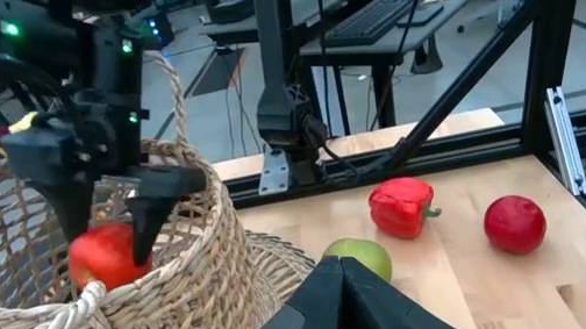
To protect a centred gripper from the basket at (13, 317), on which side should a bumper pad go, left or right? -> Left
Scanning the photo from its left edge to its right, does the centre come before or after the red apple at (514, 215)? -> Before
